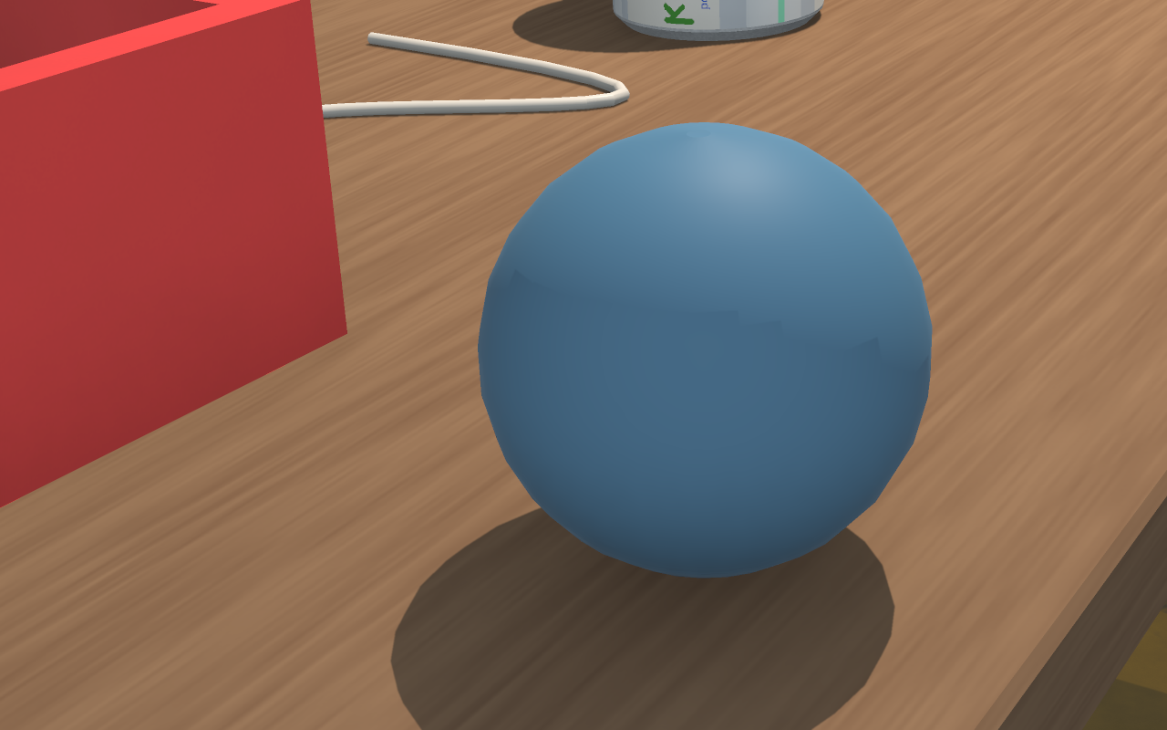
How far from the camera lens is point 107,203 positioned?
0.34 meters

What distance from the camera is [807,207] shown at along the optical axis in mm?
268

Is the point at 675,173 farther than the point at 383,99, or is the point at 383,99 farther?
the point at 383,99

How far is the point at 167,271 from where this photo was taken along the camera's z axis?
35.4 cm

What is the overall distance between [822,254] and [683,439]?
0.03 m

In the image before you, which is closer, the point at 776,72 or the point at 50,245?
the point at 50,245

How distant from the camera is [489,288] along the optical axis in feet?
0.94

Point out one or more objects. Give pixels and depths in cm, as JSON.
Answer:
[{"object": "ball", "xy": [705, 349], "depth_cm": 25.8}]

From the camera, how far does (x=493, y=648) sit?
0.28 m

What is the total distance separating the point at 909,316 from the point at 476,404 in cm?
11.6

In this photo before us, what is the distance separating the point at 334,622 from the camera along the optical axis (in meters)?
0.29

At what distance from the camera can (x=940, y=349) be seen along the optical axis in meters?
0.38

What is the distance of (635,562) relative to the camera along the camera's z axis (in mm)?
285

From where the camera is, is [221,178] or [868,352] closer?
[868,352]

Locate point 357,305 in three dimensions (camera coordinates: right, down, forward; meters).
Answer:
(-0.052, -0.014, 0.414)

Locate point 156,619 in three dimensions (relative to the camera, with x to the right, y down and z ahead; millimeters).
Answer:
(-70, 42, 297)

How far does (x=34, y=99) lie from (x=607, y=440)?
0.424ft

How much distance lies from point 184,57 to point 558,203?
105mm
